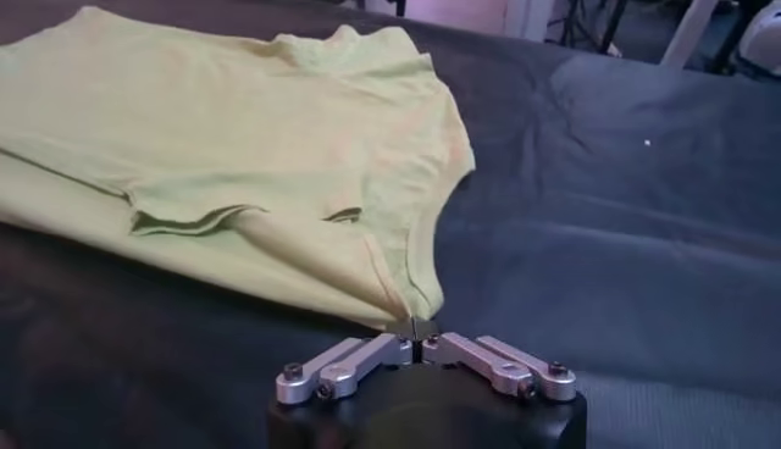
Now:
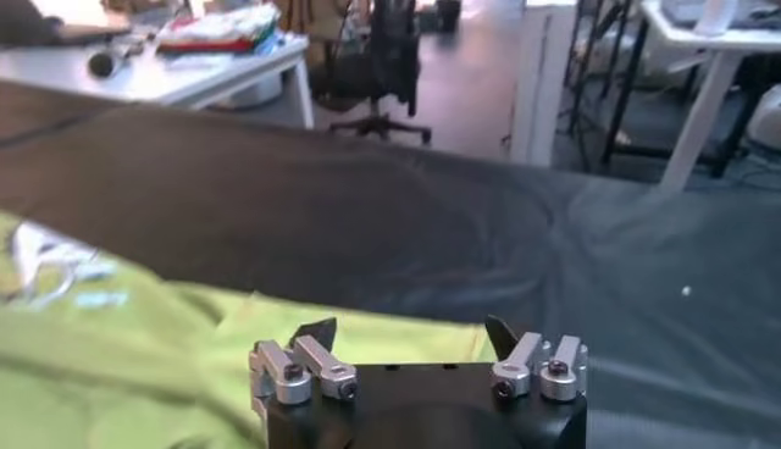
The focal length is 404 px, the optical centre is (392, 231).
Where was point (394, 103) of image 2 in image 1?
[381, 1]
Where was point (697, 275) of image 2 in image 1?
[664, 134]
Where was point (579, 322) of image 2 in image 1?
[552, 167]
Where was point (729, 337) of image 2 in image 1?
[682, 181]
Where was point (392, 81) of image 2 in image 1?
out of view
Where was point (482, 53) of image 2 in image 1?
out of view
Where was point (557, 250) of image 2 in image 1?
[538, 111]
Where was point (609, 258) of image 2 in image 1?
[586, 118]
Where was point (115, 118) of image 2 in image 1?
out of view
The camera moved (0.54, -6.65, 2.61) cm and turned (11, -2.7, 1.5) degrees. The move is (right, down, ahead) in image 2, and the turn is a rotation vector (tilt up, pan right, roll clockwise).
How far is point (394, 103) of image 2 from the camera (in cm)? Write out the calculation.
Same point in image 1: (381, 1)
Lens distortion: small
With the camera's turn undone = (381, 1) rotated by (-11, 2.7, -1.5) degrees = (396, 95)
Parallax in y = 95 - 103 = -8 px, too small to triangulate
Depth ≈ 269.0 cm
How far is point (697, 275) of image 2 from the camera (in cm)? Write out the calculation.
Same point in image 1: (664, 134)
Lens distortion: small
With the camera's turn undone = (664, 134) rotated by (-11, 2.7, -1.5) degrees = (682, 204)
Parallax in y = 204 - 275 = -71 px
Pixels from centre = 204 - 231 = -27 px
Depth = (focal length × move down - pixels from centre × move ahead) / parallax = (404 × (-6.65) - (-27) × 2.61) / (-71) = (-2686.6 - (-70.47)) / (-71) = -2616.13 / (-71) = 36.8 cm
